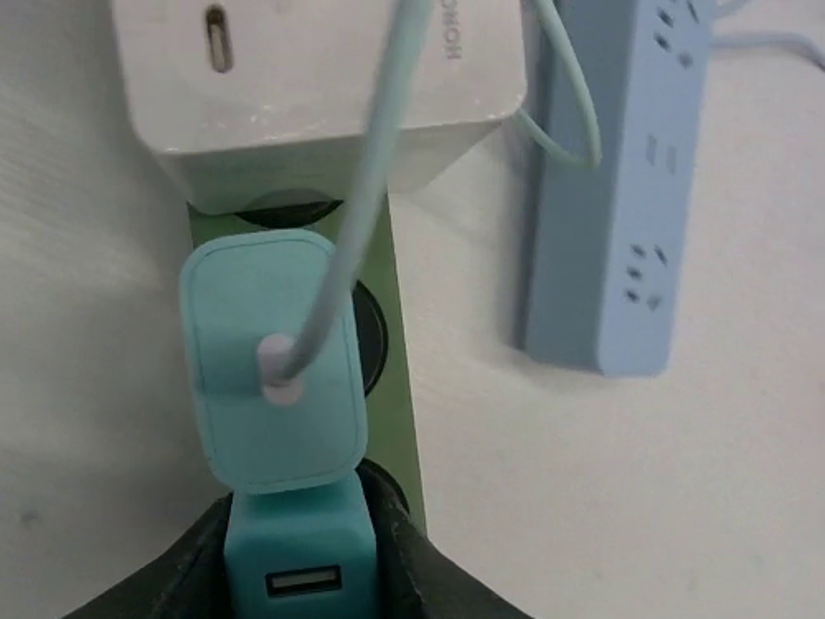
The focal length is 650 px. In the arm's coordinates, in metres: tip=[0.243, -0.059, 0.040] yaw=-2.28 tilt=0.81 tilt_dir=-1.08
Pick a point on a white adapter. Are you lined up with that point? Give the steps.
White adapter: pixel (249, 91)
Going straight down, the gripper lands at: (271, 476)
Error right in the image: about -0.024 m
Error up in the image: about 0.074 m
Image right, in the arm's axes = (cos(yaw), sin(yaw)) = (cos(-2.28), sin(-2.28)) = (-0.651, -0.759)
Image up, in the arm's axes = (-sin(yaw), cos(yaw)) = (0.759, -0.651)
Move = error right * image right + error up * image up = -0.024 * (-0.651, -0.759) + 0.074 * (0.759, -0.651) = (0.072, -0.030) m
Target = tip + move = (0.243, -0.059) + (0.072, -0.030) = (0.315, -0.089) m
Length of the move = sqrt(0.072^2 + (-0.030)^2) = 0.078 m
Lined up (within 0.02 m)? 0.078 >= 0.02, so no
